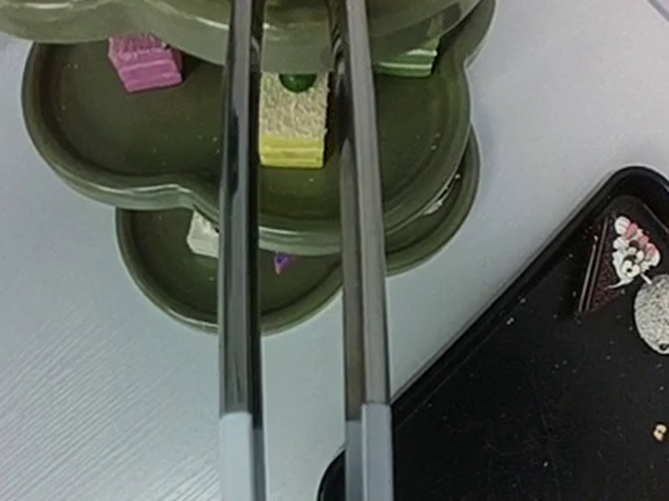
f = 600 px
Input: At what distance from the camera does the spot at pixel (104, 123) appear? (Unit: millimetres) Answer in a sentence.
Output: The distance between the lens and the spot at pixel (104, 123) is 265 mm.
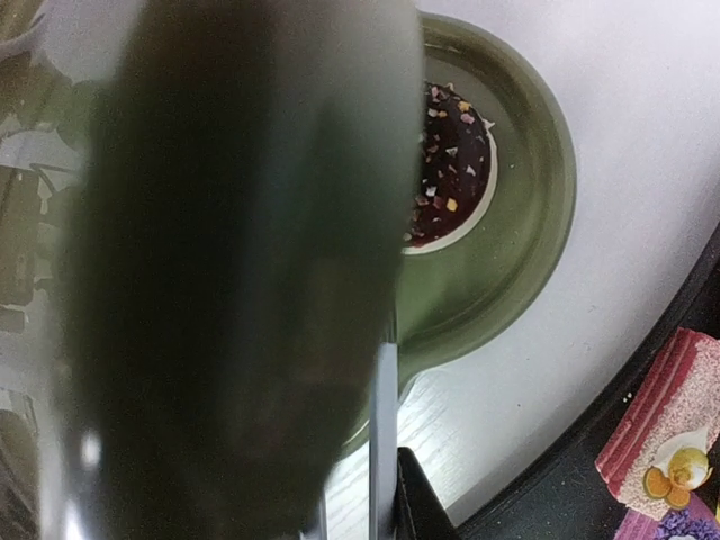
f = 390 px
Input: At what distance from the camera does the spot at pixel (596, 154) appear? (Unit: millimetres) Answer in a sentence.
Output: The distance between the lens and the spot at pixel (596, 154) is 136 mm.
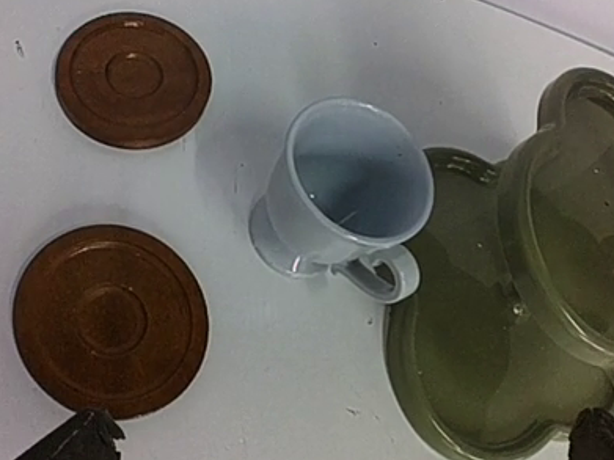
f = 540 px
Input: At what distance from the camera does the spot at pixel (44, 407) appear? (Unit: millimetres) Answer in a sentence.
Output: The distance between the lens and the spot at pixel (44, 407) is 254 mm.
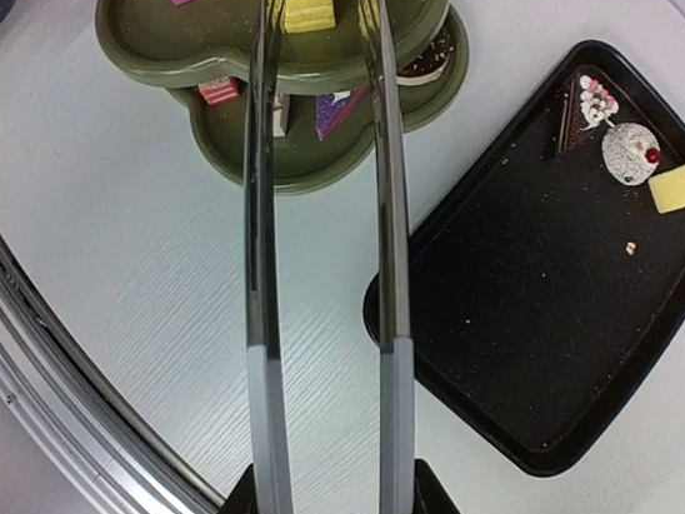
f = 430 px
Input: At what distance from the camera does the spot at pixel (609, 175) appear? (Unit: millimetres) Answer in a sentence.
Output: The distance between the lens and the spot at pixel (609, 175) is 333 mm.
